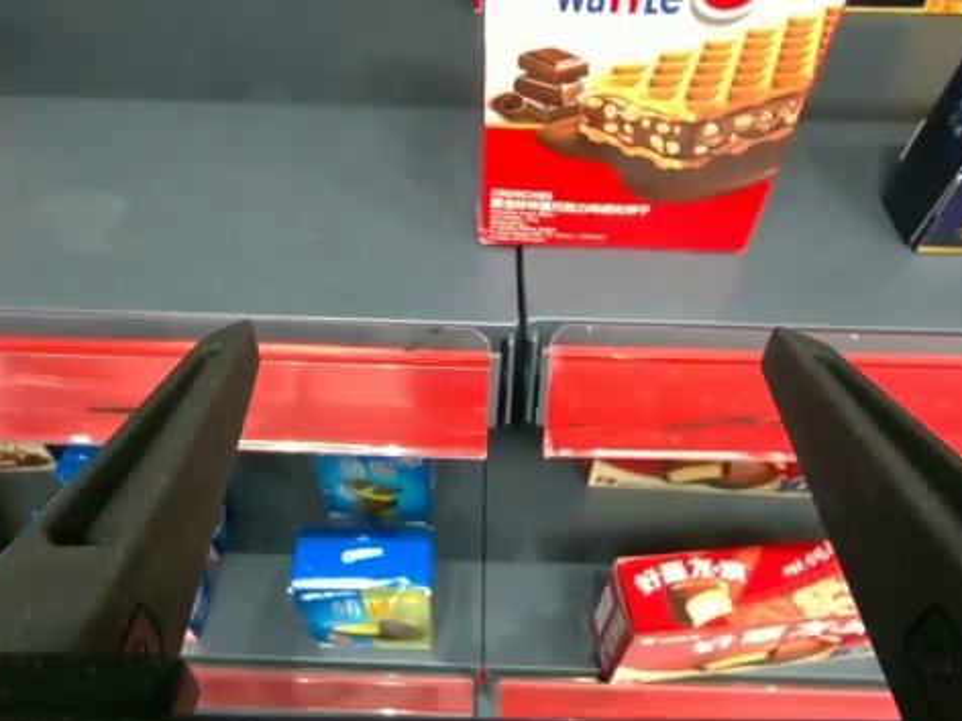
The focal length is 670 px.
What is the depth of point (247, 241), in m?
0.251
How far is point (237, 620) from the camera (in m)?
0.545
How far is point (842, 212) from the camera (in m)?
0.261
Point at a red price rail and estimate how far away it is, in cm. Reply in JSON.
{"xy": [392, 396], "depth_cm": 22.6}
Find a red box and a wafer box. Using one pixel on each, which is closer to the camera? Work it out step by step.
Red box: pixel (704, 612), depth ≈ 46.0 cm
Wafer box: pixel (645, 90), depth ≈ 19.9 cm
Comparison: 19.9 < 46.0
Answer: wafer box
